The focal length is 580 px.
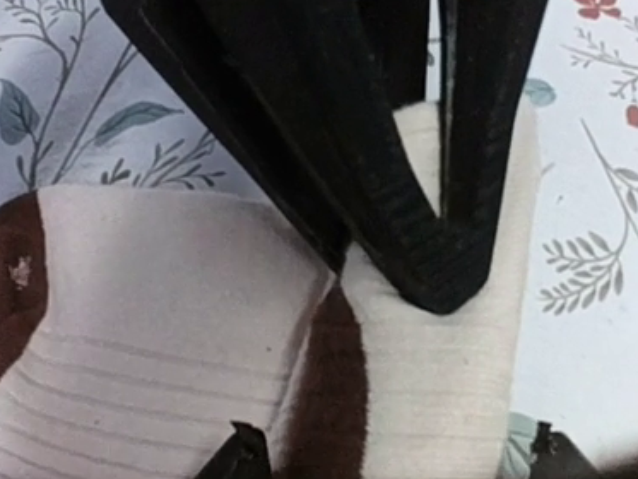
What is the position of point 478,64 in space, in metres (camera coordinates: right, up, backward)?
(0.026, 0.029, -0.090)

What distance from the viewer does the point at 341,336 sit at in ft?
0.354

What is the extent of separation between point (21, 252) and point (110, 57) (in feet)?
0.231

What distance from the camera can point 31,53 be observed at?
0.581 ft

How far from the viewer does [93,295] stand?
0.133 meters

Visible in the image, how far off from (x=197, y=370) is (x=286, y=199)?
1.78 inches

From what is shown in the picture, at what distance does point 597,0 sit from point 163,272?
16.2cm

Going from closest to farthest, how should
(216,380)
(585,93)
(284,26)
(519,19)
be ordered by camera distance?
(284,26) → (519,19) → (216,380) → (585,93)

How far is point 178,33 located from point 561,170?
105 mm

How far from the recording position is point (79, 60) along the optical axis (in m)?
0.173

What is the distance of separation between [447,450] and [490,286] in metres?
0.031

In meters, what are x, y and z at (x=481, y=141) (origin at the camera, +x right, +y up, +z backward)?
(0.027, 0.016, -0.093)

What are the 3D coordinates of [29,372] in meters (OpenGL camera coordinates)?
(-0.069, -0.033, -0.126)

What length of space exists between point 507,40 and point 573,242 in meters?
0.067

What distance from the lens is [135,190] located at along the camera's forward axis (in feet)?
0.472

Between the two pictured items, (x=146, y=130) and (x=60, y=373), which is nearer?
(x=60, y=373)

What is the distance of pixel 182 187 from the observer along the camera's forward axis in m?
0.150

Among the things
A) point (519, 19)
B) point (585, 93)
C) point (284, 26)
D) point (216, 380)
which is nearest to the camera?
point (284, 26)

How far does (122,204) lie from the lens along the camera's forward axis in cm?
14.2

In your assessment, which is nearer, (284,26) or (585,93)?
(284,26)

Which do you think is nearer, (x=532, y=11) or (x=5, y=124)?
(x=532, y=11)

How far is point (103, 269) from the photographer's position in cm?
13.5

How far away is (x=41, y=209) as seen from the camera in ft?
0.467
